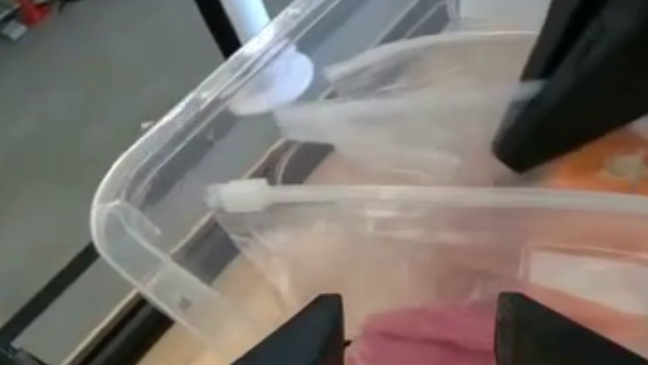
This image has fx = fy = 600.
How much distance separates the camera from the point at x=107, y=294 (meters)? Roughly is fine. The depth is 1.59 m.
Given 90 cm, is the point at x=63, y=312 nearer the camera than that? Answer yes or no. no
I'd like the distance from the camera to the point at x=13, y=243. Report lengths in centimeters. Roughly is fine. 185 cm from the camera.
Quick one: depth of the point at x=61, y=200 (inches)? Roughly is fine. Close to 75 in.
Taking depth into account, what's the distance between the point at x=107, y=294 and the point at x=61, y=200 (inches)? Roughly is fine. 19 in or so.
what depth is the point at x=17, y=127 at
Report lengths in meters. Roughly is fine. Maybe 2.30 m.
